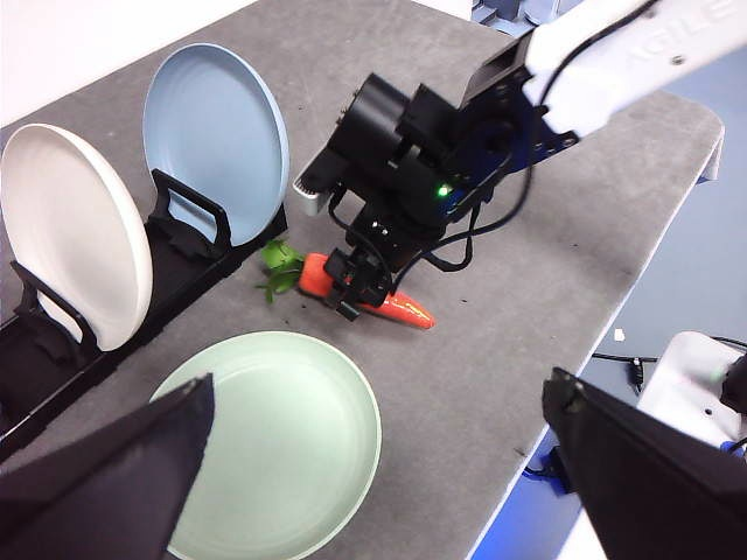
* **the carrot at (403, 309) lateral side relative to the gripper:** Right
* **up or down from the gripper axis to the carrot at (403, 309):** Down
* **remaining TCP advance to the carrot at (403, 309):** 35.6 centimetres
